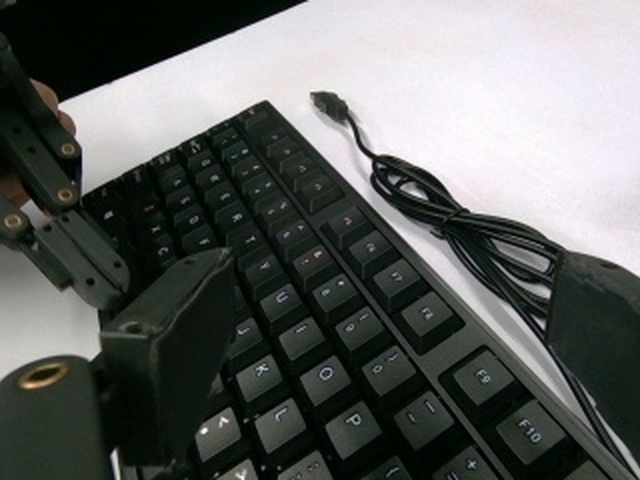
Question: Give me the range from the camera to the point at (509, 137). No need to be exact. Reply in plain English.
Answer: From the lens, the point at (509, 137) is about 0.23 m away.

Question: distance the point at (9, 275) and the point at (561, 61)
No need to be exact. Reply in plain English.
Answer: Straight-line distance, the point at (9, 275) to the point at (561, 61): 0.35 m.

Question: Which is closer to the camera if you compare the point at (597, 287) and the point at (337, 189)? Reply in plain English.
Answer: Depth-wise, of the point at (597, 287) and the point at (337, 189), the nearer is the point at (597, 287).

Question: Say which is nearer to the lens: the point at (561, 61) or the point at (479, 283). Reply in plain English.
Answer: In the depth comparison of the point at (561, 61) and the point at (479, 283), the closer one is the point at (479, 283).

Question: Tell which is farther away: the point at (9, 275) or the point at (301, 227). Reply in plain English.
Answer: Between the point at (9, 275) and the point at (301, 227), the greater distance from the camera belongs to the point at (9, 275).

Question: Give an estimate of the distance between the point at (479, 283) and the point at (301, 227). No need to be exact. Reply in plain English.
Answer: The estimated distance from the point at (301, 227) to the point at (479, 283) is 0.08 m.

